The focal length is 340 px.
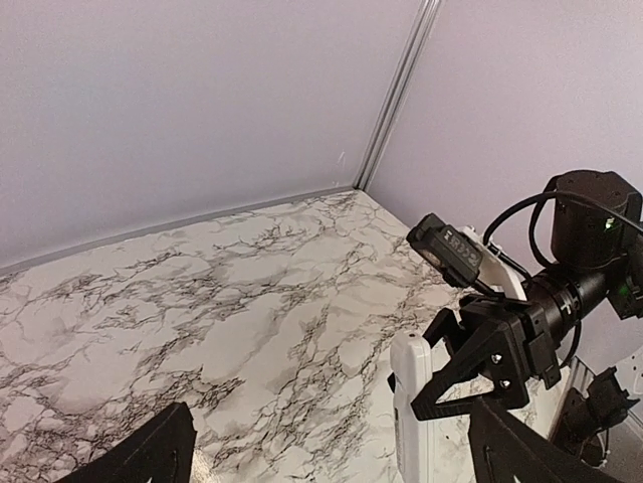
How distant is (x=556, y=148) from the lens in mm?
567

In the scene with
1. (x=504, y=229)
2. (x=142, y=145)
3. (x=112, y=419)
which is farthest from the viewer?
(x=504, y=229)

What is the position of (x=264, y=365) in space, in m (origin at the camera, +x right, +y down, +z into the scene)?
(-0.083, 0.155, 0.427)

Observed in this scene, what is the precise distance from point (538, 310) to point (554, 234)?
0.236ft

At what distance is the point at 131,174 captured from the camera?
491 mm

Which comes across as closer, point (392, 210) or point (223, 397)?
point (223, 397)

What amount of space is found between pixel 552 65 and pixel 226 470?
2.824ft

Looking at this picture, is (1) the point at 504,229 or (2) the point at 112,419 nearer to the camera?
(2) the point at 112,419

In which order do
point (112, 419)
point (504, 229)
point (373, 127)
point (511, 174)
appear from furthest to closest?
point (373, 127) → point (504, 229) → point (511, 174) → point (112, 419)

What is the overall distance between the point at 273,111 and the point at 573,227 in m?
0.56

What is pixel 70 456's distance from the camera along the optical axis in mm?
246

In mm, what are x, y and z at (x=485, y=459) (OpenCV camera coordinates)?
(47, 62, 79)

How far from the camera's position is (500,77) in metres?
0.61

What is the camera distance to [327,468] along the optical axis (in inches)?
13.32

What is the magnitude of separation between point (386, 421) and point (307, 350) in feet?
0.48

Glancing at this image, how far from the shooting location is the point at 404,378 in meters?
0.21

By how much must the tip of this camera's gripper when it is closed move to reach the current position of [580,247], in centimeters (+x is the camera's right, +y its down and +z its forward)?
(17.8, -5.4, 10.2)

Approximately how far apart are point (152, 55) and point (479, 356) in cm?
53.6

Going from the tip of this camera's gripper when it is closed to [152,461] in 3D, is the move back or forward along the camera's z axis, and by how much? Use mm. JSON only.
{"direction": "back", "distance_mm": 26}

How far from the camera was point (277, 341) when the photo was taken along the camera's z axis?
463mm

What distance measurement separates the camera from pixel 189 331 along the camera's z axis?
0.43 meters

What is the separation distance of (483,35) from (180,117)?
2.146 feet

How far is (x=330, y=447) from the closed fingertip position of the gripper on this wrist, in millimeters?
325

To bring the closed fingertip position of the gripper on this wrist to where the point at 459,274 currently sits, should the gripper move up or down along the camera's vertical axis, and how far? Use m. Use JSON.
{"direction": "up", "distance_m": 0.036}

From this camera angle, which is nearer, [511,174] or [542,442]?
[542,442]

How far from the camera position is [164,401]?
34.1 centimetres

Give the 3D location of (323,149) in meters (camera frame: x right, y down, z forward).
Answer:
(-0.011, -0.232, 0.773)
